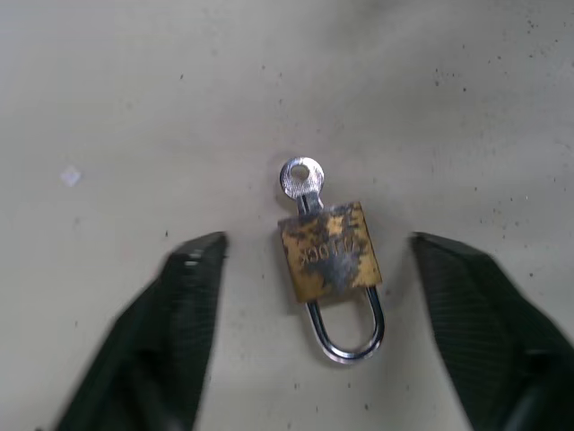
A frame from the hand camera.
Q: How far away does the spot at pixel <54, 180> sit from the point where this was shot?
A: Estimated at 0.11 m.
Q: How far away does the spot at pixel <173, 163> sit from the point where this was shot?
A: Estimated at 0.11 m.
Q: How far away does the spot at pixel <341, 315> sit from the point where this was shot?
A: Estimated at 0.10 m.
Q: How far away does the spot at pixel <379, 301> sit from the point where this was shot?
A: Estimated at 0.10 m.
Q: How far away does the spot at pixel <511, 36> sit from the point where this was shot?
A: Estimated at 0.11 m.
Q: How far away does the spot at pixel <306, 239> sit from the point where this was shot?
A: Estimated at 0.10 m.
